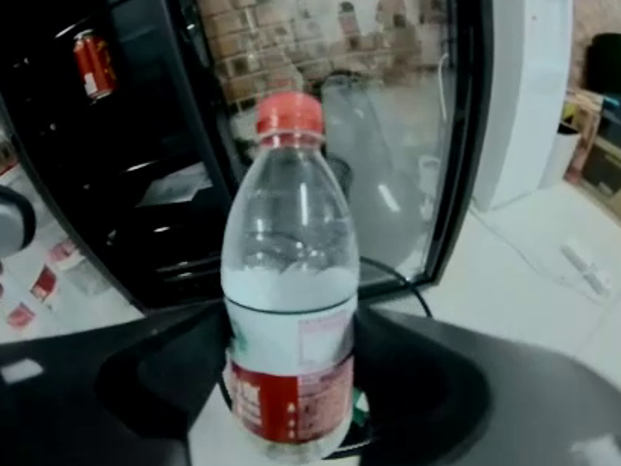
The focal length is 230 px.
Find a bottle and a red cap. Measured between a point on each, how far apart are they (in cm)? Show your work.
Bottle: at (289, 259), depth: about 7.8 cm
Red cap: at (289, 110), depth: about 9.4 cm
Offset across the image: about 5.9 cm
Depth offset = 9.4 - 7.8 = 1.6 cm
Distance = sqrt(offset across the image^2 + depth offset^2) = sqrt(5.9^2 + 1.6^2) = 6.1 cm
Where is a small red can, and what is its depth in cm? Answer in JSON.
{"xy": [93, 60], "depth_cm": 27.1}
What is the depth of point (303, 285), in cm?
7.7
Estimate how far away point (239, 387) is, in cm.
8.2
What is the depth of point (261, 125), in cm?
9.6
